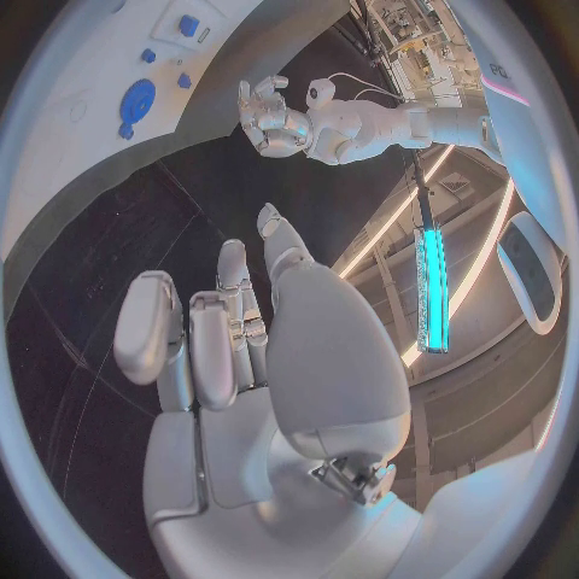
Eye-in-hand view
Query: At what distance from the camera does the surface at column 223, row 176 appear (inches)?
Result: 31.0 in
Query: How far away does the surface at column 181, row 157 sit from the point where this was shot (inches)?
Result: 25.8 in
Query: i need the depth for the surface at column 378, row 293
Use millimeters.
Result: 2678 mm
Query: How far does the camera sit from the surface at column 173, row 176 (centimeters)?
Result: 68.1 cm
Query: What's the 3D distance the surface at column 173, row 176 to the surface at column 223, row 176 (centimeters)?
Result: 28.9 cm
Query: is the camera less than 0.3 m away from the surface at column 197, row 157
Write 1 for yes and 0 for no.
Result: 0
